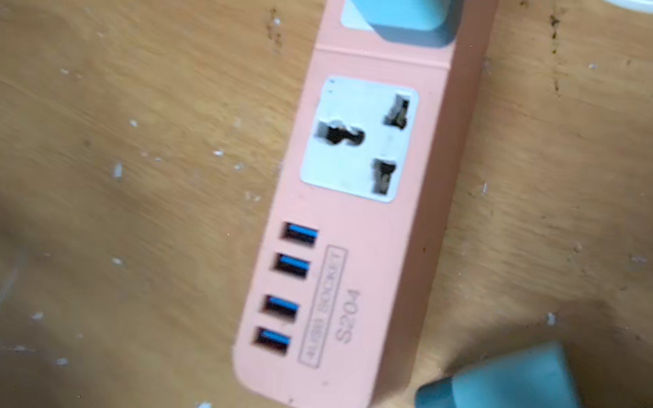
(1) Based on this photo, what's the distance between the spot at (2, 128) and the pink power strip at (381, 251)?
1. 23.2 centimetres 2. 16.5 centimetres
Solution: 1. 23.2 centimetres
(2) Depth order question: does the spot at (60, 290) come after the pink power strip at (381, 251) going away from the camera?
1. No 2. Yes
Solution: 2. Yes
(3) Quick one: the spot at (433, 16) nearer the lens than the spot at (13, 306)?
1. Yes 2. No
Solution: 1. Yes
(4) How long would a straight line from the spot at (13, 306) to the spot at (408, 310) be?
1. 81.7 centimetres 2. 20.1 centimetres 3. 51.2 centimetres 4. 32.1 centimetres
Solution: 2. 20.1 centimetres
(5) quick q: the spot at (408, 310) farther from cam than the spot at (84, 12)?
1. No 2. Yes
Solution: 1. No
(6) Distance of the spot at (2, 128) from the lens?
1. 15.0 centimetres 2. 28.7 centimetres
Solution: 2. 28.7 centimetres
(7) is the spot at (153, 80) closer than 20 centimetres to the camera
1. No 2. Yes
Solution: 1. No
